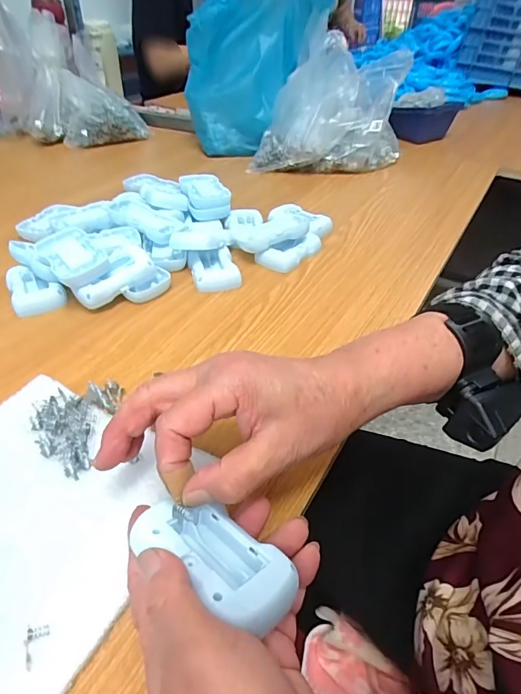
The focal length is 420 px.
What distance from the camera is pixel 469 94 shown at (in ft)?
4.252

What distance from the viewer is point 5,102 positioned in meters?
0.991

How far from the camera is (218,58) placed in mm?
793

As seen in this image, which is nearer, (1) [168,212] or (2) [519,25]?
(1) [168,212]

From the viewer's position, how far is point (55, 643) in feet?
0.660

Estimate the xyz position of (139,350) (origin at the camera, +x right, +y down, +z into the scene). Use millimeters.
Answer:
(-115, 5, 401)

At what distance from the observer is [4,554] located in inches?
9.53

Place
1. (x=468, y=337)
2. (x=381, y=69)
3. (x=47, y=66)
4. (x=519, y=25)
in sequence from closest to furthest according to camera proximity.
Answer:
(x=468, y=337), (x=381, y=69), (x=47, y=66), (x=519, y=25)

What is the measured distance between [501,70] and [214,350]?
146.1cm

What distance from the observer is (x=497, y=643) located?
0.709 ft

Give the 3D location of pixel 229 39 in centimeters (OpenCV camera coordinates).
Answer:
(-5.5, -53.1, 77.7)

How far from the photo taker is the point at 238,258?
54.7cm

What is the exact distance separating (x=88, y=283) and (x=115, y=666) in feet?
1.144

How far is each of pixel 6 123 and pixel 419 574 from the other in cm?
119.2

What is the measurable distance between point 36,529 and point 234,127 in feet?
2.647

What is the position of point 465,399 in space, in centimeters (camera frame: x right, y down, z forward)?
(13.6, 3.6, 27.9)

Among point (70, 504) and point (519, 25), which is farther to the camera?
point (519, 25)

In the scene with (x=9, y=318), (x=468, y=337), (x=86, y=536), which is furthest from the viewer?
(x=9, y=318)

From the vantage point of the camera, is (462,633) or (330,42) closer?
(462,633)

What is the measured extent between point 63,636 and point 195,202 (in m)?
0.513

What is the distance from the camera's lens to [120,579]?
23.1cm

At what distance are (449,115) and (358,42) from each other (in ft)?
4.710

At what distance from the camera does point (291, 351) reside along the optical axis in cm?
40.9
